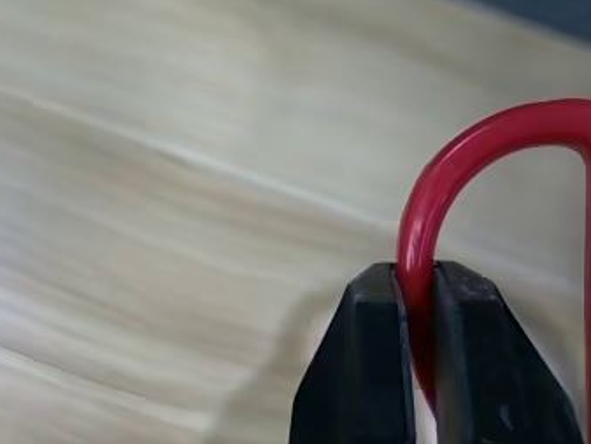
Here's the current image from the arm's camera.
1. what's the real distance pixel (128, 76) to pixel (197, 100)
Report lengths in centimeters. Tell me briefly.
The distance separating pixel (128, 76) and pixel (197, 100) is roughly 2.4 centimetres.
2. How far does pixel (128, 76) lie from the point of view of this shot? Report lengths in centimeters. Tell me briefly.
Pixel (128, 76) appears at a camera distance of 24.0 centimetres.
3. Pixel (302, 207) and pixel (300, 102): distance? Report lengths in centimeters. Tell me briefly.
Measured in 3D, the distance from pixel (302, 207) to pixel (300, 102) is 3.9 centimetres.
4. What depth would a depth sensor at the camera report for pixel (439, 279)? Report lengths in centimeters. Tell me briefly.
The camera is separated from pixel (439, 279) by 11.9 centimetres.
5. What's the depth to pixel (549, 239)? Report lengths in centimeters. Tell me briefly.
Pixel (549, 239) appears at a camera distance of 22.1 centimetres.
6. Calculate the distance from pixel (221, 425) to pixel (439, 279). Report lengths in centimeters. Tell me briefly.
The direct distance between pixel (221, 425) and pixel (439, 279) works out to 10.0 centimetres.
7. depth from camera for pixel (221, 425)
Report lengths in centimeters. Tell me briefly.
From where the picture was taken, pixel (221, 425) is about 19.4 centimetres away.
8. Depth estimate for pixel (197, 100), please. Report lengths in centimeters. Tell me briefly.
Pixel (197, 100) sits 23.7 centimetres from the camera.
